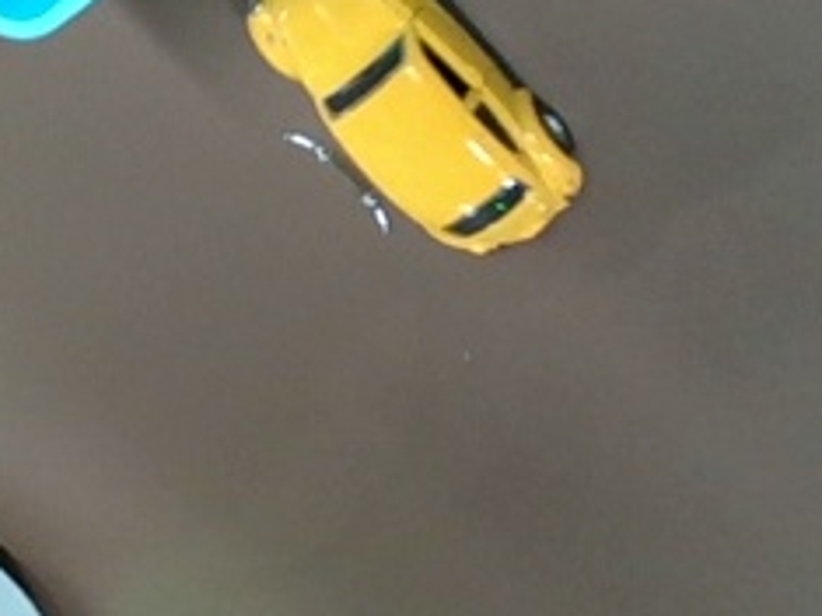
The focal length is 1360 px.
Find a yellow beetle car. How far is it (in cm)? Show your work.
Pixel: (435, 120)
Endpoints: (346, 152), (477, 36)
Size in pixels = √((477 − 346)² + (152 − 36)²) = 175 px
Actual size ≈ 4.8 cm
Depth = focal length × actual size ÷ size in pixels = 1360 × 4.8 ÷ 175 = 37.3 cm
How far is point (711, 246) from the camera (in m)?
0.398
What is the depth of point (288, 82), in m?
0.402
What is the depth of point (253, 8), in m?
0.373
